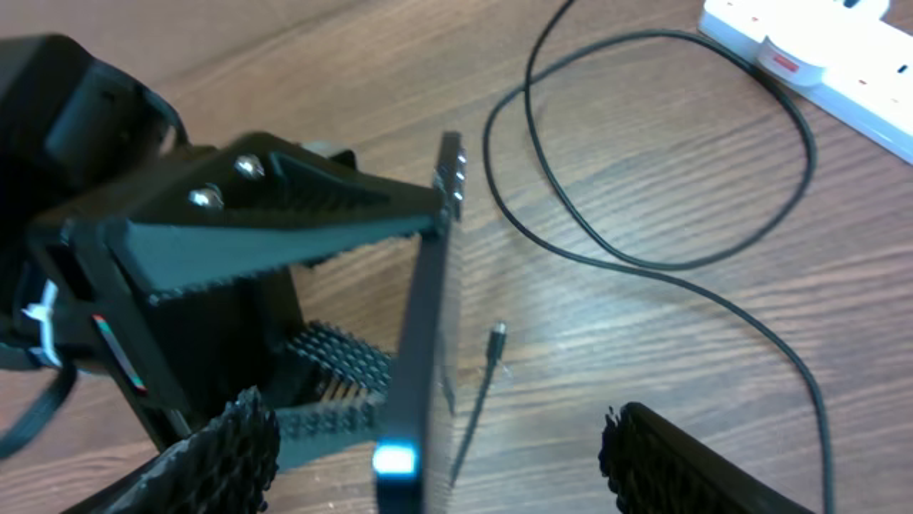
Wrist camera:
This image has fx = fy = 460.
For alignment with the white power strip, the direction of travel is right.
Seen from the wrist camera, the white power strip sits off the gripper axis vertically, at 1.7 inches up.
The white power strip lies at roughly 12.3 inches from the camera.
